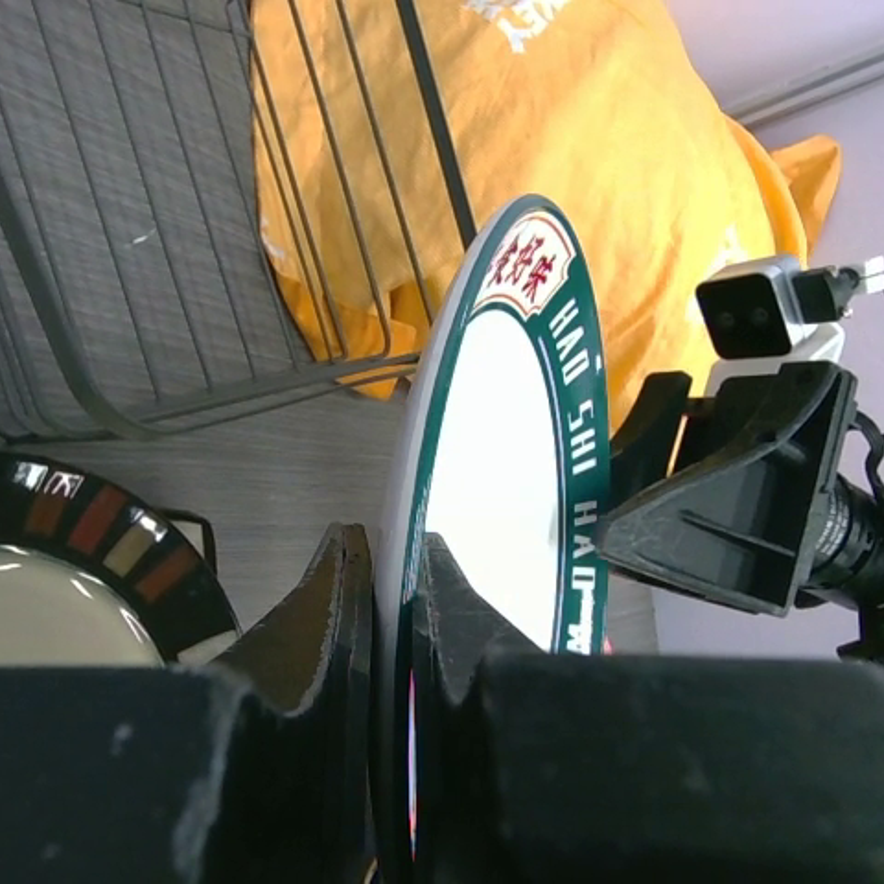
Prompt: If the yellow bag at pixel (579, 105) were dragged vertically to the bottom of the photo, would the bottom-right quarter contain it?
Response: yes

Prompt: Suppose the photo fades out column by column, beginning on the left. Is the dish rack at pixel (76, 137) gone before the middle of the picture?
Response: yes

